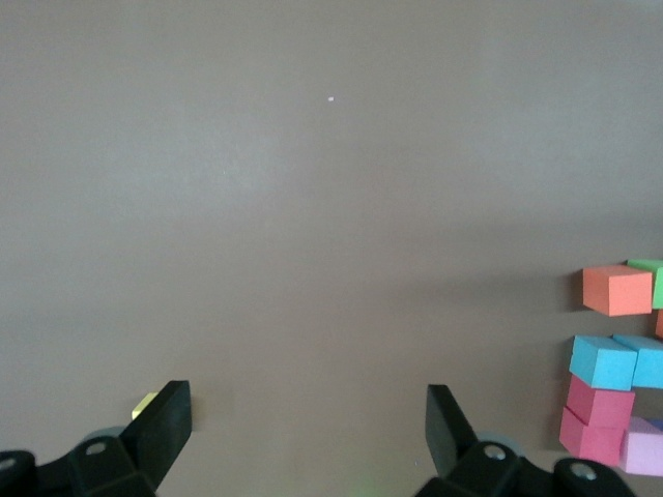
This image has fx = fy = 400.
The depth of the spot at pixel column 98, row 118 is 0.61m.
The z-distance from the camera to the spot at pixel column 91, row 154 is 0.62m.
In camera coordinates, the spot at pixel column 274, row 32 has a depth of 0.58m.
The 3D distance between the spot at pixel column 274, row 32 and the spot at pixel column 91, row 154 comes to 0.34m.
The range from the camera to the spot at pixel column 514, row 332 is 0.64m.
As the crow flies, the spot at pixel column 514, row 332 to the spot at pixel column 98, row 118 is 0.73m.
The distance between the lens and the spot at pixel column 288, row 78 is 0.59m.
